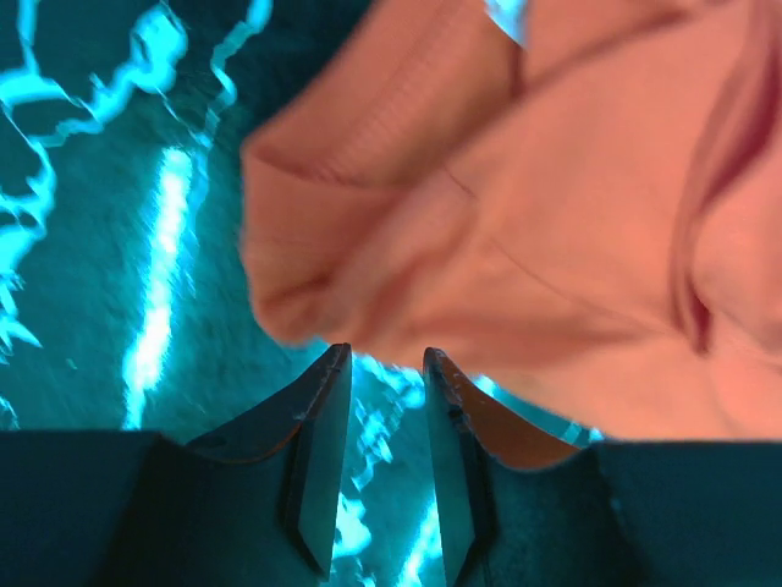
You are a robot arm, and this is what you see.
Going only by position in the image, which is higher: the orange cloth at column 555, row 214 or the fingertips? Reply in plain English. The orange cloth at column 555, row 214 is higher in the image.
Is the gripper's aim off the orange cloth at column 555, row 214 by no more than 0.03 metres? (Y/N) N
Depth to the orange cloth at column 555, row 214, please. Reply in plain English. The distance from the camera to the orange cloth at column 555, row 214 comes out to 0.167 metres.
